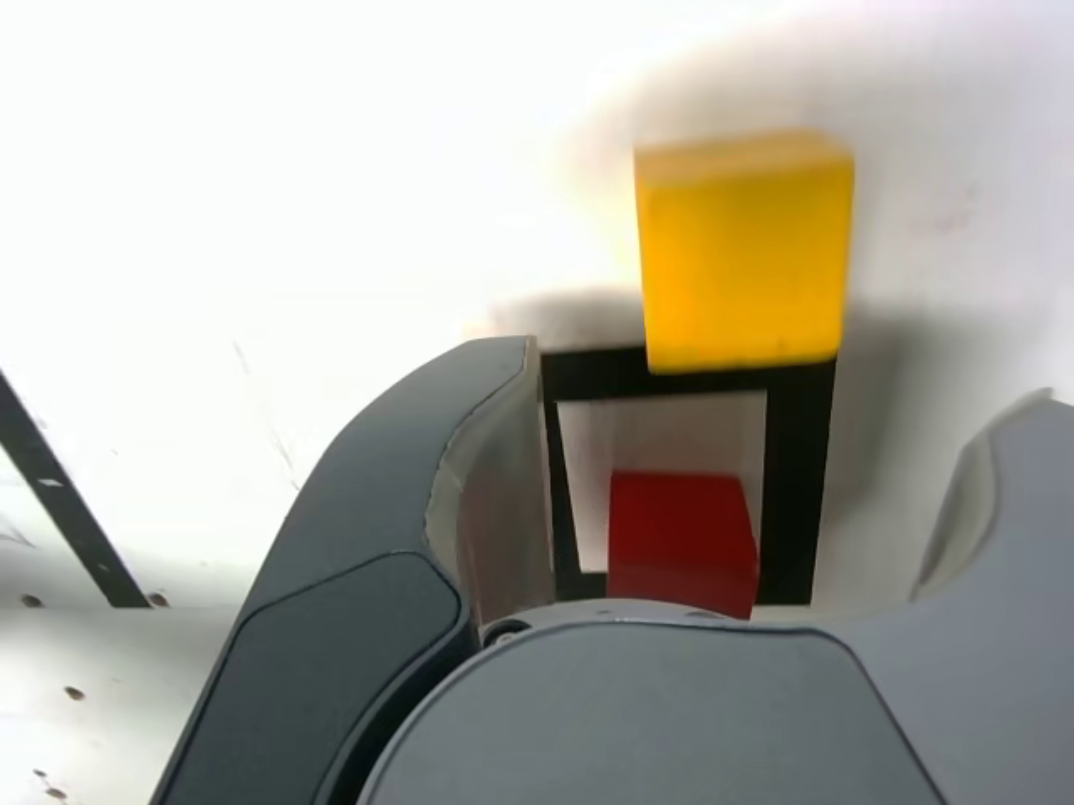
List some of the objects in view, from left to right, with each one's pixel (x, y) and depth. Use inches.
red cube: [680, 539]; 7.1 in
yellow cube: [744, 244]; 5.0 in

